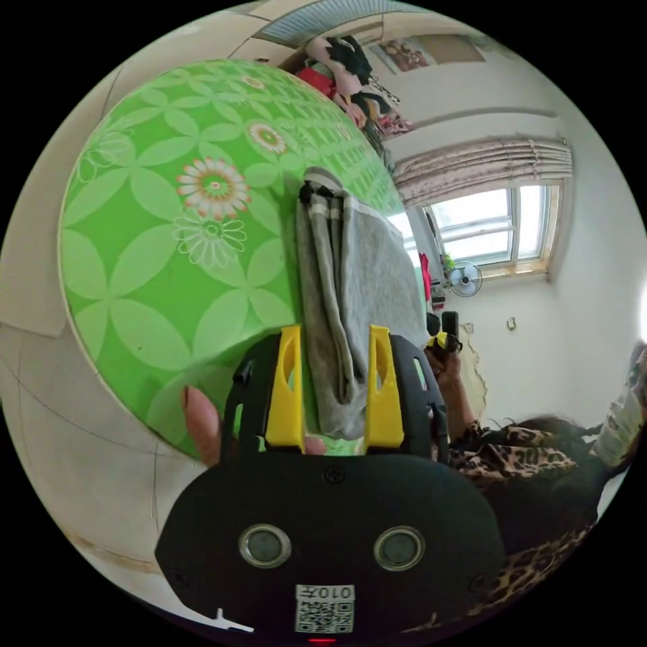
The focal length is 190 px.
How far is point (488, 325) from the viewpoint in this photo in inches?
108.47

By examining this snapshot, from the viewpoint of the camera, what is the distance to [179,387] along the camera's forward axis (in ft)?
0.401

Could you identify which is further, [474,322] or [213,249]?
[474,322]

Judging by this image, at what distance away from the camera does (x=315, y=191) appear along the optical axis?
0.211 m

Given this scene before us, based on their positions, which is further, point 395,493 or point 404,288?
point 404,288

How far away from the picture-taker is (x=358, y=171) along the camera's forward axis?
46.2 cm

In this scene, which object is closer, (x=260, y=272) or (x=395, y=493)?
(x=395, y=493)

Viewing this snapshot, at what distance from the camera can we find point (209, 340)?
0.482 ft

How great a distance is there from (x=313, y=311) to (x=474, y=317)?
396.7 cm

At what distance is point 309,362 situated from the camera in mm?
234

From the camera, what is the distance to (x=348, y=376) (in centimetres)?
22.2

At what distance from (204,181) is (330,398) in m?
0.286

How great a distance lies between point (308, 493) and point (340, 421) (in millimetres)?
192

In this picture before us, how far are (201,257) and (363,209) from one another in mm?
248

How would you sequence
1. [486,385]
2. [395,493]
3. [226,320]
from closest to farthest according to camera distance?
[395,493], [226,320], [486,385]

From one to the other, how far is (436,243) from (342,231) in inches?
128.88

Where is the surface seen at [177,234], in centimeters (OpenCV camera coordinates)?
(-13.4, -8.6, 12.3)

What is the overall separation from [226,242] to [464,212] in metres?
3.716

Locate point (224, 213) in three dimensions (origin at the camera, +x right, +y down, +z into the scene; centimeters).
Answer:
(-10.9, -12.3, 15.8)

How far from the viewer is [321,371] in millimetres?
222

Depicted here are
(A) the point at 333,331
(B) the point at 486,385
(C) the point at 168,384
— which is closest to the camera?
(C) the point at 168,384

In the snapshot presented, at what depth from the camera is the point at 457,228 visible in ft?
8.573

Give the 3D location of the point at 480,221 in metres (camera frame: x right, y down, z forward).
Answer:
(2.685, -1.919, 2.308)
